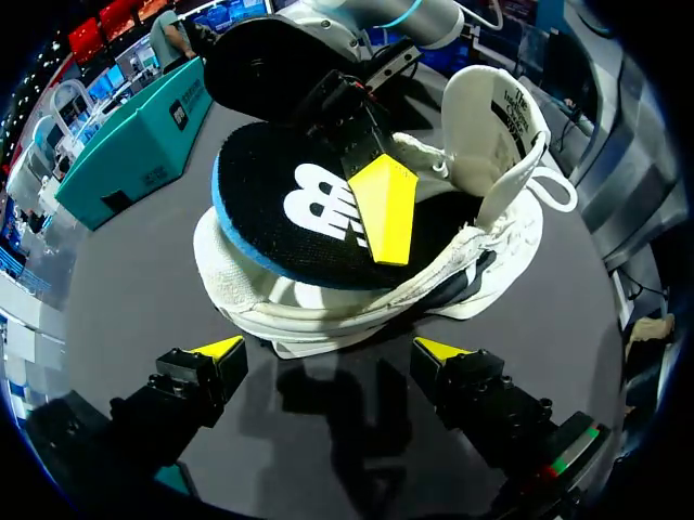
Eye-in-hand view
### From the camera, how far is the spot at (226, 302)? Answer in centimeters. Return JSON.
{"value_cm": 9.0}

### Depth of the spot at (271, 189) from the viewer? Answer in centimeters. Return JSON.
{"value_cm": 6.6}

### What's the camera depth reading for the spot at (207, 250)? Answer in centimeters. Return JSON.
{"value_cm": 8.1}

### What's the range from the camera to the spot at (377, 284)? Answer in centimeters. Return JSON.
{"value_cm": 8.3}

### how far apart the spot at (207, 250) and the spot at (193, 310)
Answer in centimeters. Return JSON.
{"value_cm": 15.5}

